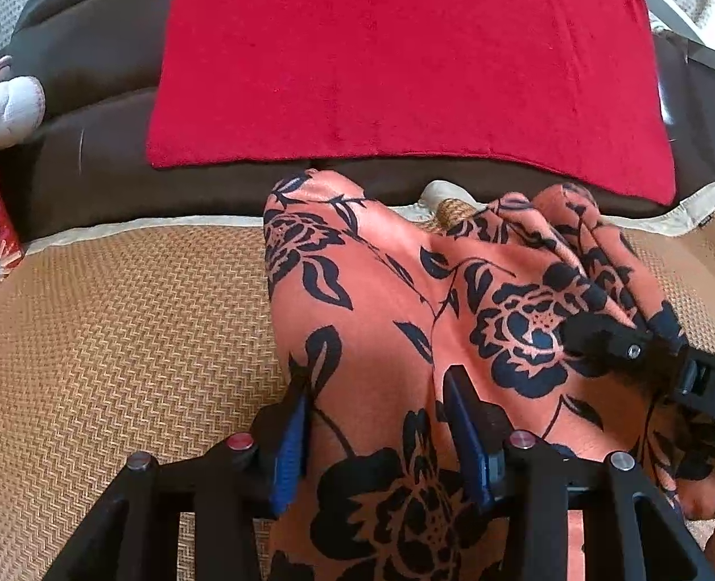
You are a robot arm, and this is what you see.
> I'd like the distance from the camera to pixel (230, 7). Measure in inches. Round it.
around 13 inches
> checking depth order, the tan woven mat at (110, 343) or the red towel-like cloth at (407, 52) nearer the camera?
the tan woven mat
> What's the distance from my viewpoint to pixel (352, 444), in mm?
around 92 millimetres
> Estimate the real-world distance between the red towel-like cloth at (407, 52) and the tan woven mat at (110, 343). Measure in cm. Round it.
around 45 centimetres
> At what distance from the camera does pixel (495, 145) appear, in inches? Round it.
around 16 inches
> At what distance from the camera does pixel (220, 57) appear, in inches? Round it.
around 14 inches
